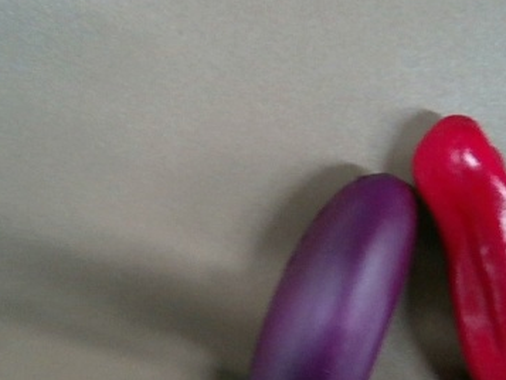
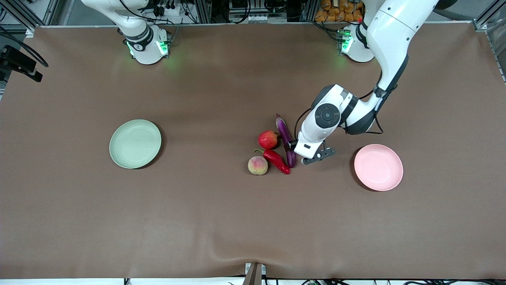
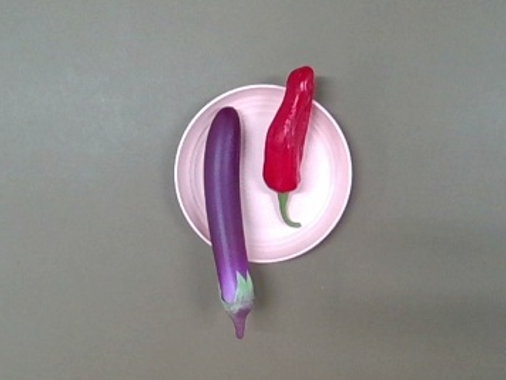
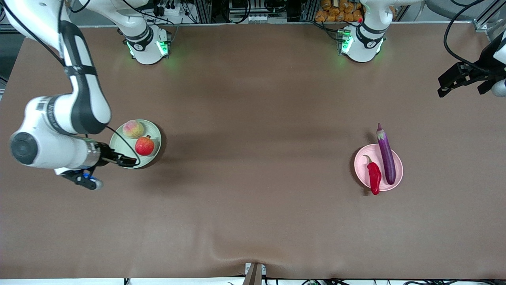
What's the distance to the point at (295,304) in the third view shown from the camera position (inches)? 25.6
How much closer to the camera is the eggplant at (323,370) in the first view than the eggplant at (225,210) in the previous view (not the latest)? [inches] 16.8
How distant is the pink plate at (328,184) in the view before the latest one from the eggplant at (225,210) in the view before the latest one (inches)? 4.8
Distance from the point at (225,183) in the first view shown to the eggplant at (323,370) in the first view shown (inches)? 2.8
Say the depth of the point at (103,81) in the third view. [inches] 25.5
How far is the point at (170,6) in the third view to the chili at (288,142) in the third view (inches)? 8.3
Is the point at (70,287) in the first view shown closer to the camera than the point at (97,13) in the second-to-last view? yes
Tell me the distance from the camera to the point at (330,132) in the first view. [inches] 7.6
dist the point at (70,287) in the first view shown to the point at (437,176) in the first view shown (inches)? 5.3
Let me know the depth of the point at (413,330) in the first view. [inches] 8.2
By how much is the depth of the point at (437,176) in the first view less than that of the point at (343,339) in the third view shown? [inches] 18.6
